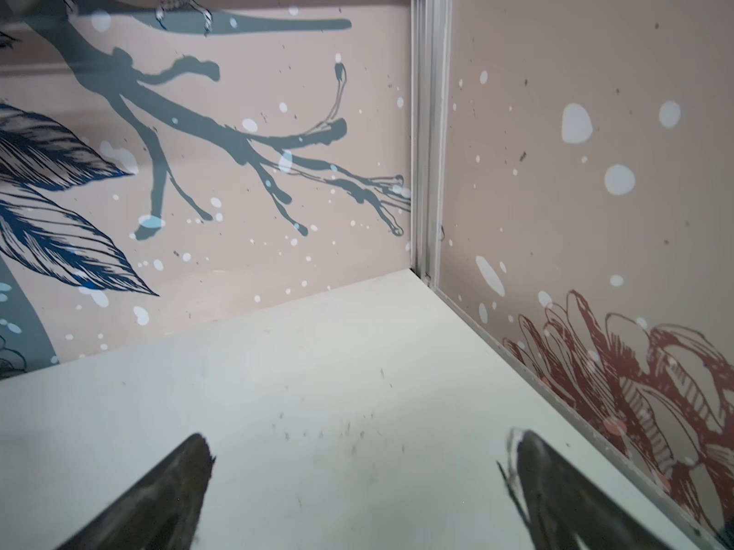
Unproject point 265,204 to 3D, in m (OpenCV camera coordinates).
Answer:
(-0.157, -0.102, 0.470)

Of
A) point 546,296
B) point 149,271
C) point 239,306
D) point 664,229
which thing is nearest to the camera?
point 664,229

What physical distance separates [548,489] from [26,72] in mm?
541

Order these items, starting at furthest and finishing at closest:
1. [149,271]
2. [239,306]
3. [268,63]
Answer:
[239,306], [149,271], [268,63]

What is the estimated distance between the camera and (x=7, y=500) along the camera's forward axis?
26.3cm

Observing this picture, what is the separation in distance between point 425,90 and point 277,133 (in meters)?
0.22

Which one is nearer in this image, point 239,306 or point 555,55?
point 555,55

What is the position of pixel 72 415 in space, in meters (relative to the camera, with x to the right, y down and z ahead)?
(-0.324, 0.144, 0.332)

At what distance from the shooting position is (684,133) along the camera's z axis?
0.22 meters

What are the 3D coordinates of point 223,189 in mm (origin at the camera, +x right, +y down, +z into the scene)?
(-208, -116, 441)

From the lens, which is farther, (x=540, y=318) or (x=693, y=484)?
(x=540, y=318)

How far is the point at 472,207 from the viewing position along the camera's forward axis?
0.44m

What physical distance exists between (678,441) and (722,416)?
4.5cm

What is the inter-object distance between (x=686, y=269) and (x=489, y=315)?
24.2 centimetres

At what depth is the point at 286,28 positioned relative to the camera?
1.278 ft

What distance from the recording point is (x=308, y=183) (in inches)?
19.01

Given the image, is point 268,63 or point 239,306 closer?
point 268,63

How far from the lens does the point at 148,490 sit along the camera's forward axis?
0.227 ft

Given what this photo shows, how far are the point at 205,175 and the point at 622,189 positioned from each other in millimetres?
472

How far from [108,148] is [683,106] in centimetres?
56.1

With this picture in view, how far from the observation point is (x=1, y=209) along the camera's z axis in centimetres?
35.5

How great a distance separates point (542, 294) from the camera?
0.36 m

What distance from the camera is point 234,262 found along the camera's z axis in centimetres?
48.1
